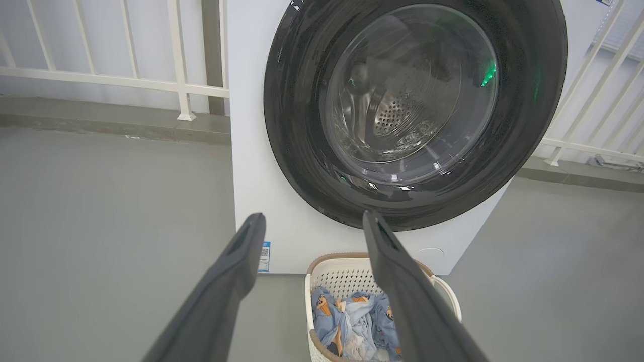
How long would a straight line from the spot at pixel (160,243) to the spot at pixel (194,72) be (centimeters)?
approx. 75 cm
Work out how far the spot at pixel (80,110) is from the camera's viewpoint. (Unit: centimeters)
approx. 106 cm
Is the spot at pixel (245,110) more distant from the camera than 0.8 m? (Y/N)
N
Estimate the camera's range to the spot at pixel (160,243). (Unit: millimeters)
approx. 647 mm
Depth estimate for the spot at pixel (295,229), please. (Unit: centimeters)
approx. 53 cm
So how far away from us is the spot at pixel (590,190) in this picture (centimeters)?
approx. 135 cm
